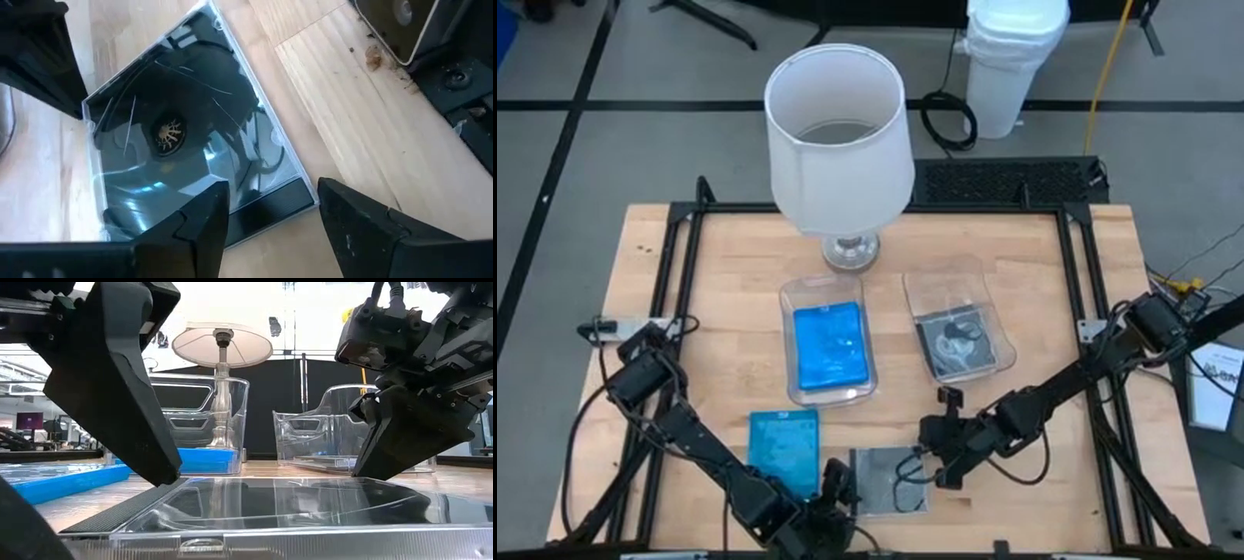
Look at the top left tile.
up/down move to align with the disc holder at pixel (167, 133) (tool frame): up 1.1 cm
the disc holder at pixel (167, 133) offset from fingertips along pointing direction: 4.0 cm
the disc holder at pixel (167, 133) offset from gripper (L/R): left 5.6 cm
